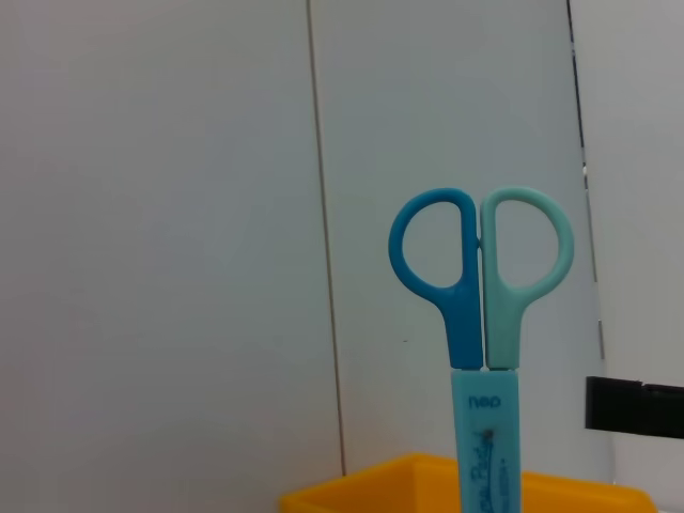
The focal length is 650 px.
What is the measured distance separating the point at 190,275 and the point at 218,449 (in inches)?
4.34

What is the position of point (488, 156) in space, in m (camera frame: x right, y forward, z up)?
(0.151, 0.640, 0.101)

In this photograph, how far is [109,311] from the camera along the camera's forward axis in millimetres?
371

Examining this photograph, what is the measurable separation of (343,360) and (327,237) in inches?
3.66

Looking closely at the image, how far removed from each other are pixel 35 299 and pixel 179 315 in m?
0.083

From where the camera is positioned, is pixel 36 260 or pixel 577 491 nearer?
pixel 36 260

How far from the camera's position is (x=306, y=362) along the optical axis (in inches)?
18.16

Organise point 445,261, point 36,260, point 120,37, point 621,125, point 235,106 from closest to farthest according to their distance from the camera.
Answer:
1. point 36,260
2. point 120,37
3. point 235,106
4. point 445,261
5. point 621,125

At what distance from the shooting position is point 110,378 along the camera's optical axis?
36.8cm

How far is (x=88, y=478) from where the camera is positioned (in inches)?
13.96

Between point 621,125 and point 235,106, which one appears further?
point 621,125

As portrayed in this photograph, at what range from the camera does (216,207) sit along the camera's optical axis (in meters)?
0.425

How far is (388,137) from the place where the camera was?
0.544 m

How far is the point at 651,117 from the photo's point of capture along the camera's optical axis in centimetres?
71.1

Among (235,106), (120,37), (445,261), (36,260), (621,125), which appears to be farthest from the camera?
(621,125)

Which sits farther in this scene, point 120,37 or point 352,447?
point 352,447

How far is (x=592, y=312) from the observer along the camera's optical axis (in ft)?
2.468

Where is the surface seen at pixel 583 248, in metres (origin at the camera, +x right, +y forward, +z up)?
(0.284, 0.750, 0.012)

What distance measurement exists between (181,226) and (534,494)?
11.34 inches

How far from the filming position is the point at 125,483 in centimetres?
36.8

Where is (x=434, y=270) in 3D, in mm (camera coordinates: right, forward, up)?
(87, 569, -10)

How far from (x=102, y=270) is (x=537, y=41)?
0.555 meters

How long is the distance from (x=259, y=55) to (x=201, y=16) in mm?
48
